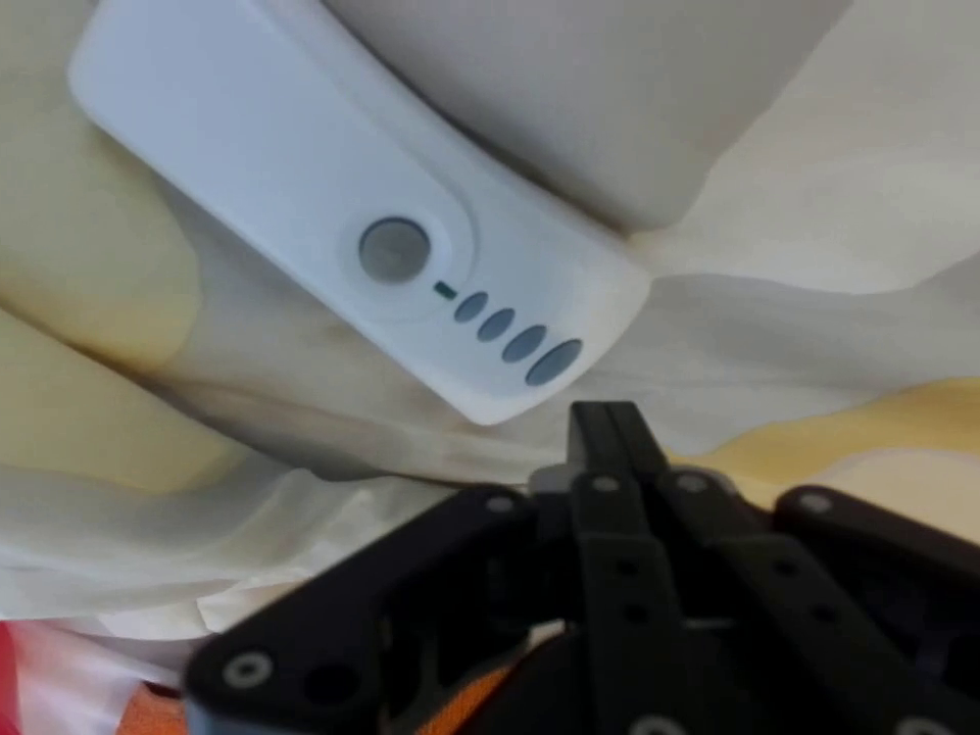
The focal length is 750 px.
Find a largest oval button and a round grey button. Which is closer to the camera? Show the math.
Largest oval button: at (555, 361), depth ~ 18.6 cm
Round grey button: at (394, 250), depth ~ 15.8 cm
Depths: 15.8 < 18.6
Answer: round grey button
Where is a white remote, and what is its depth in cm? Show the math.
Pixel: (254, 144)
Edges: (280, 268), (416, 97)
Size in pixels = sqrt((416 - 280)**2 + (268 - 97)**2) = 218 px
Actual size ~ 4.5 cm
Distance from the camera = focal length * actual size / size in pixels = 750 * 4.5 / 218 = 15.5 cm
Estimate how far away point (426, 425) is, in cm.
21.2
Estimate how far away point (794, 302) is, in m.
0.191
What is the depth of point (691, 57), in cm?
14.9
